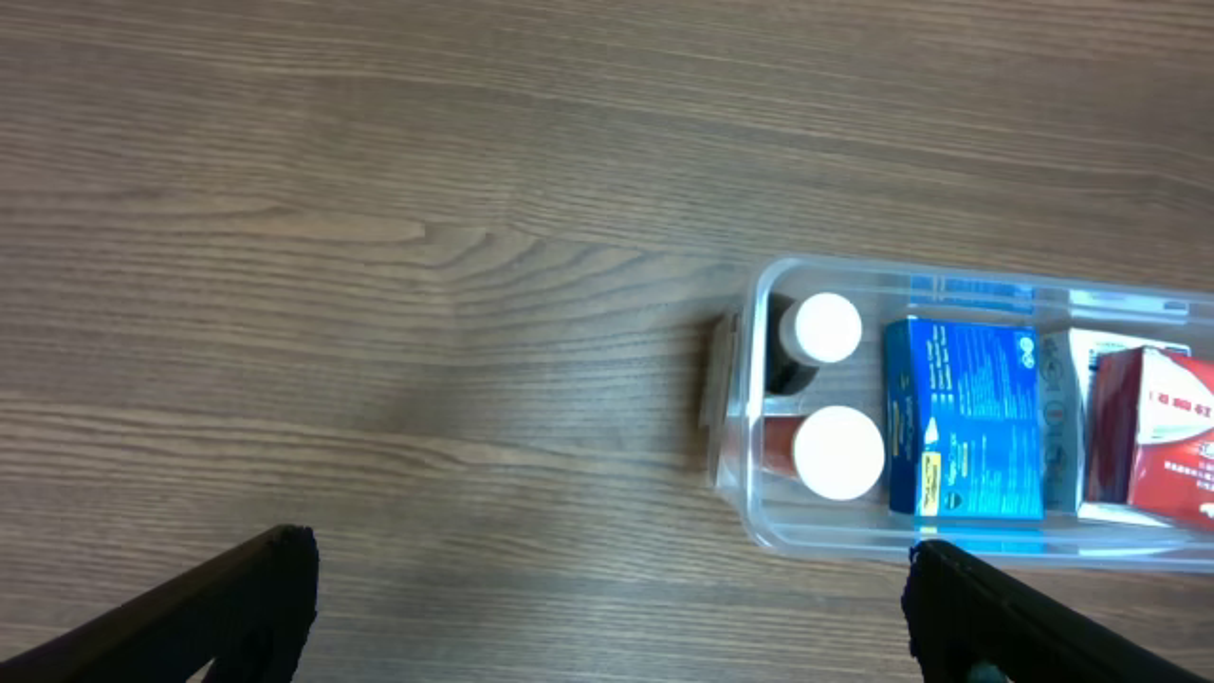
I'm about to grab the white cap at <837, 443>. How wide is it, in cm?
around 3.3cm

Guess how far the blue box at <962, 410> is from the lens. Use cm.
around 34.7cm

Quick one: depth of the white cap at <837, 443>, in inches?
around 9.0in

